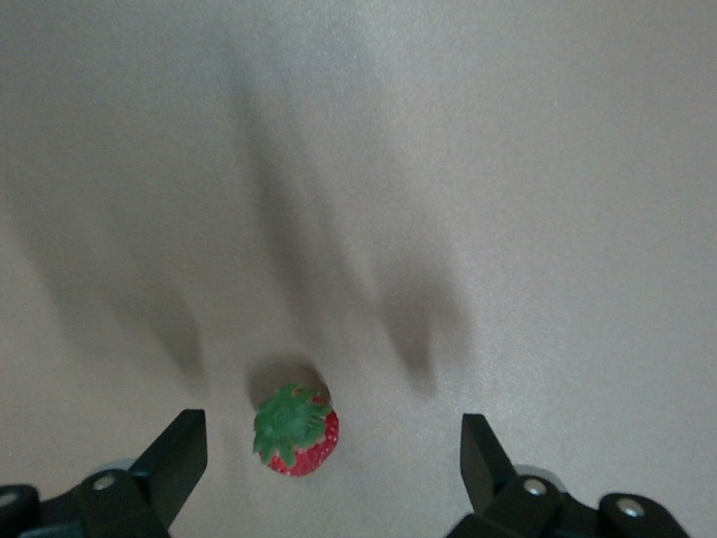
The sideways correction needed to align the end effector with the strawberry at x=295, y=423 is 1.3 cm to the left.
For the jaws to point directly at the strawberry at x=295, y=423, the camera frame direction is up.
